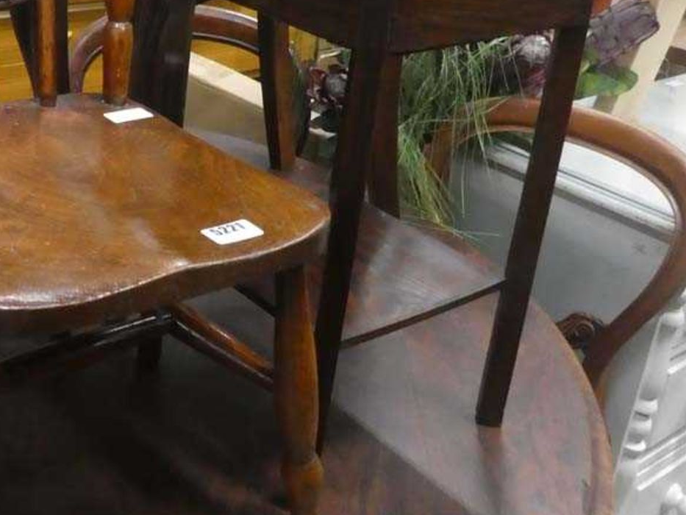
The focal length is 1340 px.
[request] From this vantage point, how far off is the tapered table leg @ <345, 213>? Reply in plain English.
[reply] In this image, the depth of the tapered table leg @ <345, 213> is roughly 33.0in.
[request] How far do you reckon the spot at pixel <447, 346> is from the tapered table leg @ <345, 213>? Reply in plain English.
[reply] distance from the spot at pixel <447, 346> to the tapered table leg @ <345, 213> is roughly 12.4in
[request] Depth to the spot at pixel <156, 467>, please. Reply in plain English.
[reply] The distance between the camera and the spot at pixel <156, 467> comes out to 36.4in.
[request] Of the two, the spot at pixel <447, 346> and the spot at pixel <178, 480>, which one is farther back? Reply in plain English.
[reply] Comparing the spot at pixel <447, 346> with the spot at pixel <178, 480>, the object at greater depth is the spot at pixel <447, 346>.
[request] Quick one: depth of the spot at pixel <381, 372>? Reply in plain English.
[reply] In camera coordinates, the spot at pixel <381, 372> has a depth of 41.6in.
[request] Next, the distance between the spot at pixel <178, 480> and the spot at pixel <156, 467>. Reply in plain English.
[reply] In the real scene, the spot at pixel <178, 480> and the spot at pixel <156, 467> are separated by 0.8in, point to point.
